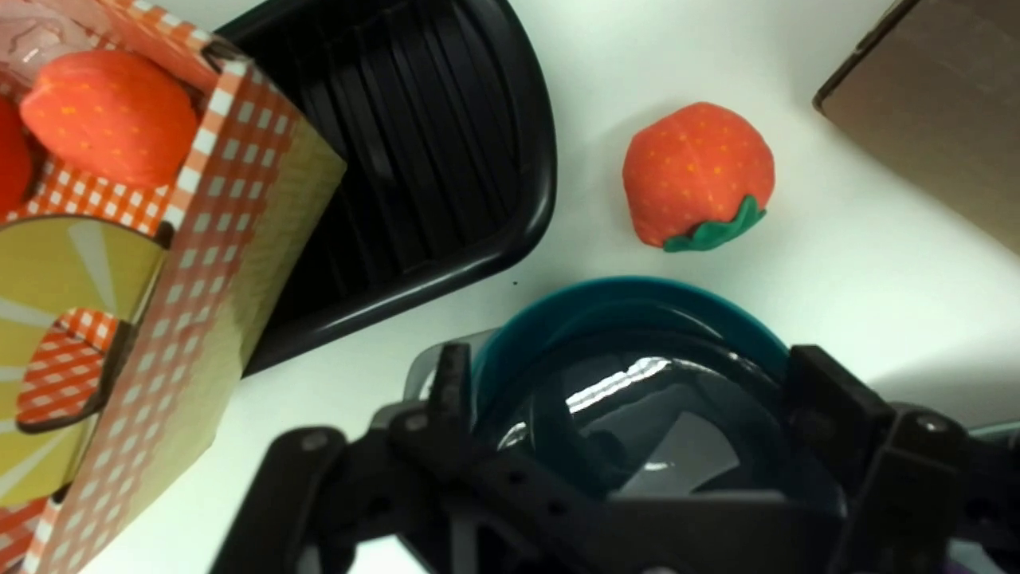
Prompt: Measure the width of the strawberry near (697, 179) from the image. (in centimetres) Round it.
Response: 5 centimetres

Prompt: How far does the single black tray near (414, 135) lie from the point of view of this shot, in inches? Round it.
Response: 11 inches

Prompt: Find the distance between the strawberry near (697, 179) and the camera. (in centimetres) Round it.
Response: 20 centimetres

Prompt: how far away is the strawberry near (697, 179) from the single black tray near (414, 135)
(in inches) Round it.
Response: 5 inches

